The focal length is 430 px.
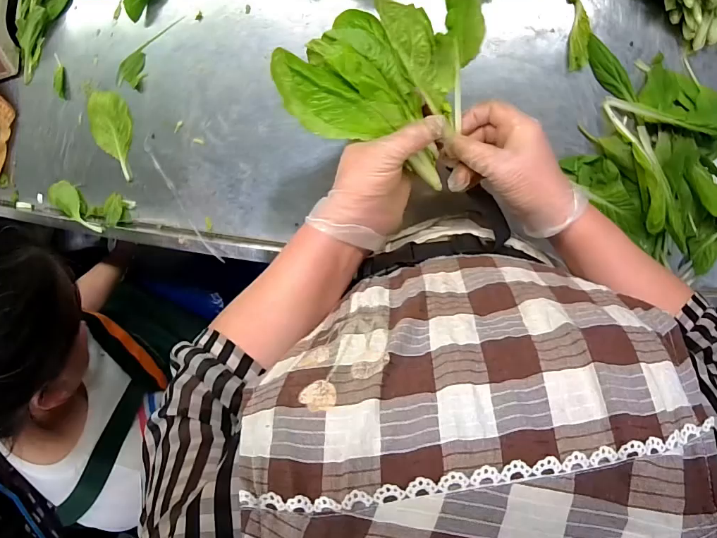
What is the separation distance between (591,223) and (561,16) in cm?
28.1

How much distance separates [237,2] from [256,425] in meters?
0.50

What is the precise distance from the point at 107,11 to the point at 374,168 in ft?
1.65

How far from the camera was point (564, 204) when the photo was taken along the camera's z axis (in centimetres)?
33.1

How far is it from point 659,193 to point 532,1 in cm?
27.8

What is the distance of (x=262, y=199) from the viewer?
54.4 cm

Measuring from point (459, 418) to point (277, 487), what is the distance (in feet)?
0.32

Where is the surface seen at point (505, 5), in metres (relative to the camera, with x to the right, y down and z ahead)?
(0.175, -0.319, 0.432)

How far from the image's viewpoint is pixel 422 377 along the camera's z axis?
22.5cm

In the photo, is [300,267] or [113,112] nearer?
[300,267]

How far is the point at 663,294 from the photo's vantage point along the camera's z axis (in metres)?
0.30

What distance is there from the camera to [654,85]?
40.0 cm

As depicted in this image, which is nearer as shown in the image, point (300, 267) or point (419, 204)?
point (300, 267)

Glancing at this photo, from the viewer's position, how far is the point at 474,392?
211mm

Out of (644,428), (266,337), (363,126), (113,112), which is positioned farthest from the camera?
(113,112)

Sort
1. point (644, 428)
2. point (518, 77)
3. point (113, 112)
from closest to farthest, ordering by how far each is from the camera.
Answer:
point (644, 428)
point (518, 77)
point (113, 112)

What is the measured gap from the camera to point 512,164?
1.102ft

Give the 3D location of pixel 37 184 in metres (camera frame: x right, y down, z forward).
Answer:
(-0.565, -0.130, 0.591)

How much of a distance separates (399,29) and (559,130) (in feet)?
0.90

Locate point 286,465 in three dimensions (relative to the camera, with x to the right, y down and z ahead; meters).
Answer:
(-0.037, 0.098, 0.197)

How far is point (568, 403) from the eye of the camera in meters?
0.20

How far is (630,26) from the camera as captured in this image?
15.57 inches

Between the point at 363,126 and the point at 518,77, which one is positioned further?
the point at 518,77
